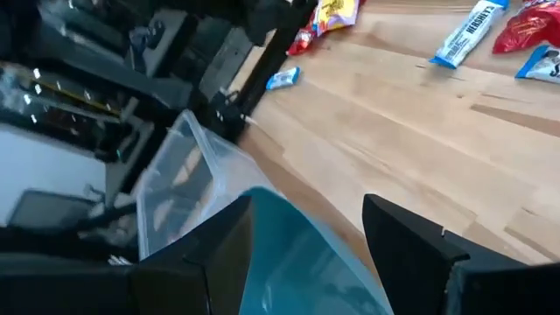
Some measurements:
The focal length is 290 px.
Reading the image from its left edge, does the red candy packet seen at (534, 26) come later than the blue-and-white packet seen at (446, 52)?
yes
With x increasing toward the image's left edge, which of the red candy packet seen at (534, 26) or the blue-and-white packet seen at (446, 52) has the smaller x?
the red candy packet
